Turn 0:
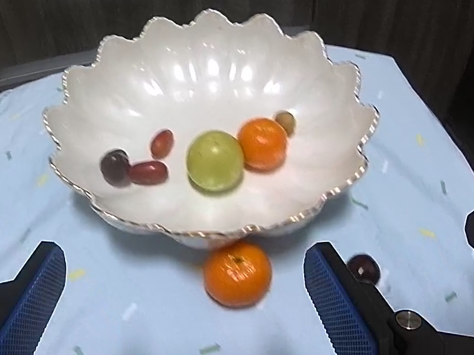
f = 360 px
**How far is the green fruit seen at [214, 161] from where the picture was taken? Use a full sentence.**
The green fruit seen at [214, 161] is at a depth of 28.7 centimeters.

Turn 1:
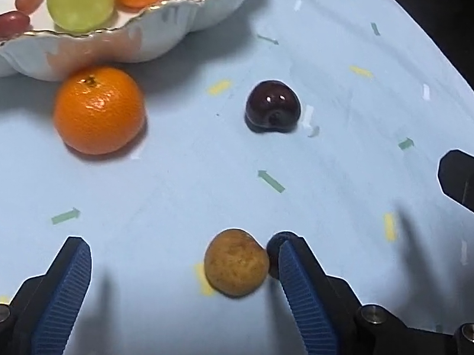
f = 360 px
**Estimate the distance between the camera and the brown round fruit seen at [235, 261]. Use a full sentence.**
The brown round fruit seen at [235, 261] lies at roughly 13.7 centimeters from the camera.

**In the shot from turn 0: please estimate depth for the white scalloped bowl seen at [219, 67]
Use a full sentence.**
In camera coordinates, the white scalloped bowl seen at [219, 67] has a depth of 40.5 centimeters.

